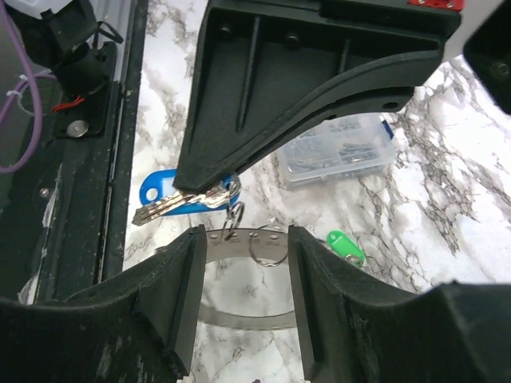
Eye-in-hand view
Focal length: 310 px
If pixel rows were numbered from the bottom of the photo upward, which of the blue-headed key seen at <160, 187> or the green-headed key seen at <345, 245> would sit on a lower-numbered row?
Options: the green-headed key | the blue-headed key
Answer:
the green-headed key
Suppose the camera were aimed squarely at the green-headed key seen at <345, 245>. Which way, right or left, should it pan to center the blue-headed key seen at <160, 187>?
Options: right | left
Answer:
left
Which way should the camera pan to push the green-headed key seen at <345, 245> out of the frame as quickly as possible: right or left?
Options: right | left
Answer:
left
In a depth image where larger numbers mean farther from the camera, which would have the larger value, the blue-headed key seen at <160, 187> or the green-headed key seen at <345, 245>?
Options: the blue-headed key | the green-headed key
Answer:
the green-headed key
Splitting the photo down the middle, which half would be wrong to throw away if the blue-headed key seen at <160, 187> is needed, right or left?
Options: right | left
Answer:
left
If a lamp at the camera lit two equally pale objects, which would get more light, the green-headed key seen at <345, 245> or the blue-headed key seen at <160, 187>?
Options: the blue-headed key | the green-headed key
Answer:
the blue-headed key
